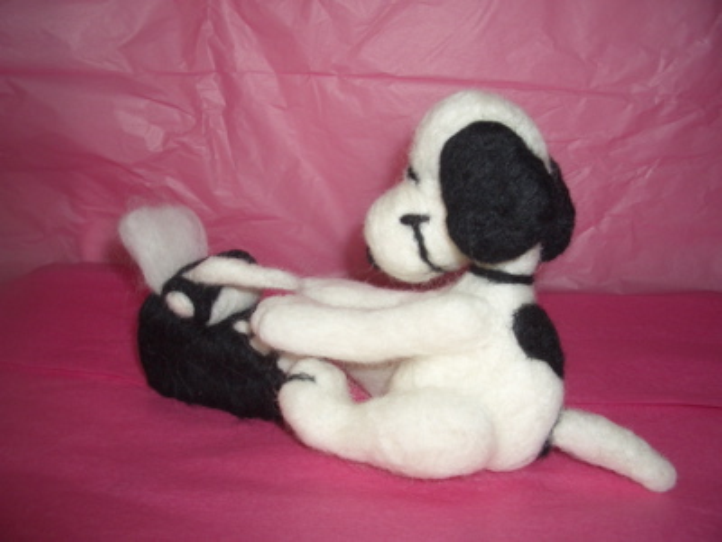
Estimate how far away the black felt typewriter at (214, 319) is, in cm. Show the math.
Endpoints: (144, 207), (260, 419)
True size ≈ 13.2 cm
Apparent size = √((260 − 144)² + (419 − 207)²) = 242 px
Focal length ≈ 730 px
Distance from the camera = focal length × true size / apparent size = 730 × 13.2 / 242 = 39.8 cm
